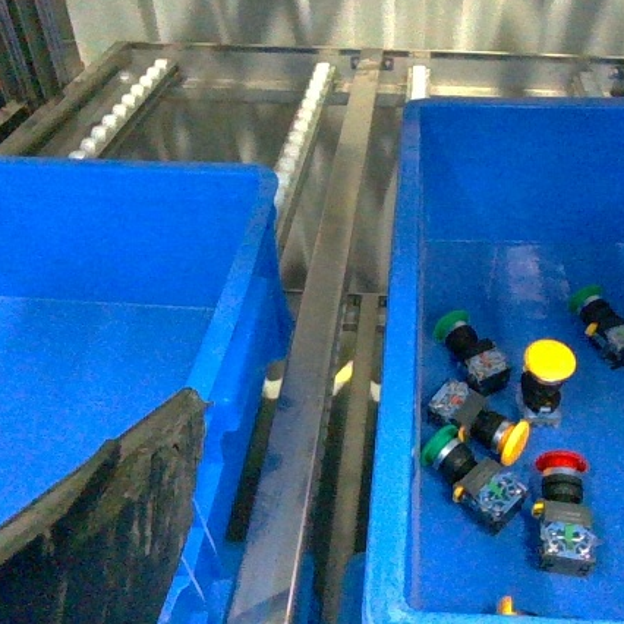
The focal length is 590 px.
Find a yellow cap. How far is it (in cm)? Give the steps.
Location: (548, 359)
Edge pixels: (525, 360), (576, 360)
Size in the image = 576 - 525 = 51 px
Actual size ≈ 4.1 cm
Distance = focal length × actual size / size in the image = 590 × 4.1 / 51 = 47.4 cm
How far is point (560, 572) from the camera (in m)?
0.39
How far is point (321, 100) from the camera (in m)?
0.91
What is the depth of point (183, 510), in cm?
9.1
